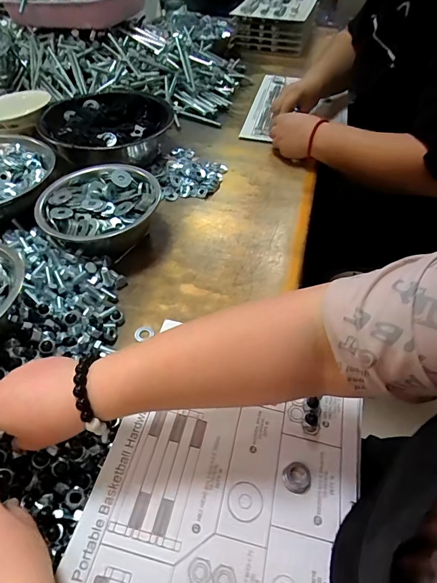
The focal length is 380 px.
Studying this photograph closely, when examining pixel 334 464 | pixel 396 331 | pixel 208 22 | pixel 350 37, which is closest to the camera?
pixel 396 331

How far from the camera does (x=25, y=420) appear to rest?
0.29 metres

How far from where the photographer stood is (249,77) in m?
1.07

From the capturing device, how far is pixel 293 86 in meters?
0.77

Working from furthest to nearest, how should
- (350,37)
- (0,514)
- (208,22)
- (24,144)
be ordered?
(208,22) > (350,37) > (24,144) > (0,514)

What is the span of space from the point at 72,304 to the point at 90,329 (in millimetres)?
49

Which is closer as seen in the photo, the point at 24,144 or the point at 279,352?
the point at 279,352

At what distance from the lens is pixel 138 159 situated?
0.71 m

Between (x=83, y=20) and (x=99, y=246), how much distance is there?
67.7 centimetres

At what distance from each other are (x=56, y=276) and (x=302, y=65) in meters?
1.08

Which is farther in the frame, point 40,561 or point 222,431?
point 222,431

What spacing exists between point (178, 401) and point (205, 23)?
1.22 m

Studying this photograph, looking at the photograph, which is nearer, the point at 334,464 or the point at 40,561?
the point at 40,561

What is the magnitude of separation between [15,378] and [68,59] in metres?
0.84

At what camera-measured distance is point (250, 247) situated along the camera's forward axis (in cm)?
59.1

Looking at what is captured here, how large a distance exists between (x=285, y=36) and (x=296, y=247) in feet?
3.35

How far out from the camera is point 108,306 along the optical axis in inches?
19.78

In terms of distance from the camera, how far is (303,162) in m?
0.75

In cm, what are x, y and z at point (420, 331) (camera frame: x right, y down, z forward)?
(12.0, 2.3, 22.8)

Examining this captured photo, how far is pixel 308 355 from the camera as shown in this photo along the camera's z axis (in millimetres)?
273

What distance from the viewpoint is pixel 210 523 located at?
0.32 meters

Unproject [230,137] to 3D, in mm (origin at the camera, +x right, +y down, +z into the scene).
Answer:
(26, -336, 840)

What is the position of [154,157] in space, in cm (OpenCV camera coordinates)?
(-12.4, -26.0, 74.8)
